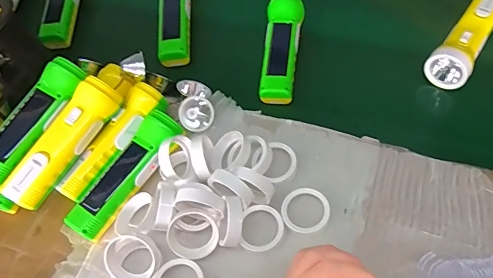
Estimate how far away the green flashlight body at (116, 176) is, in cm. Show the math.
Endpoints: (170, 117), (77, 233)
Actual size ≈ 17.8 cm
Size in the image = √((170 - 77)² + (233 - 117)²) = 149 px
Focal length ≈ 400 px
Depth = focal length · actual size / size in the image = 400 · 17.8 / 149 = 47.8 cm
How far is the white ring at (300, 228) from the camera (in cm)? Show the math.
Endpoints: (280, 210), (330, 210)
Actual size ≈ 5.6 cm
Size in the image = 330 - 280 = 50 px
Depth = focal length · actual size / size in the image = 400 · 5.6 / 50 = 44.8 cm
